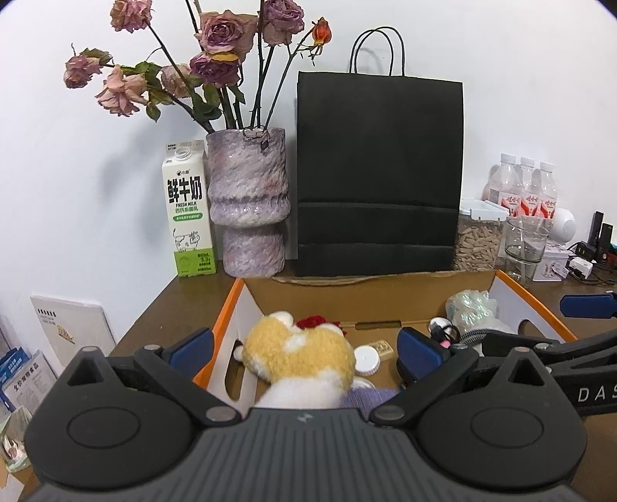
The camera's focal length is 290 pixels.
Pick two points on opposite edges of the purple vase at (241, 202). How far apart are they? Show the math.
True span ≈ 12.5 cm
Opposite edges: (210, 204), (288, 201)
Span in the image = sqrt((288 - 210)^2 + (204 - 201)^2) = 78 px
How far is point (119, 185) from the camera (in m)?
0.533
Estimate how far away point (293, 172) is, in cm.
47.3
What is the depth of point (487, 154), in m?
0.472
